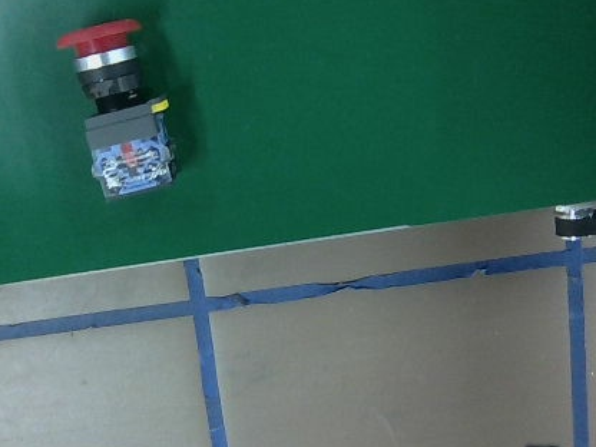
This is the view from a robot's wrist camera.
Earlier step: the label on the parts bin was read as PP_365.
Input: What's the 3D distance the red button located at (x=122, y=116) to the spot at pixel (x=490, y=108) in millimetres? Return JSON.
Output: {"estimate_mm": 180}
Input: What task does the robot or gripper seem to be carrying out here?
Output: It seems to be handling or picking up push-button switch parts.
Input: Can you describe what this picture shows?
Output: A push-button switch with a red mushroom-shaped cap lies on a green surface, next to a brown surface marked with blue tape, and part of another object shows at the right edge.
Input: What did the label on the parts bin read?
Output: PP_365
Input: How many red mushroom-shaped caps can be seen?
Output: One
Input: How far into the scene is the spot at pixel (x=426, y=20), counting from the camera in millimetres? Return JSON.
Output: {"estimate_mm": 326}
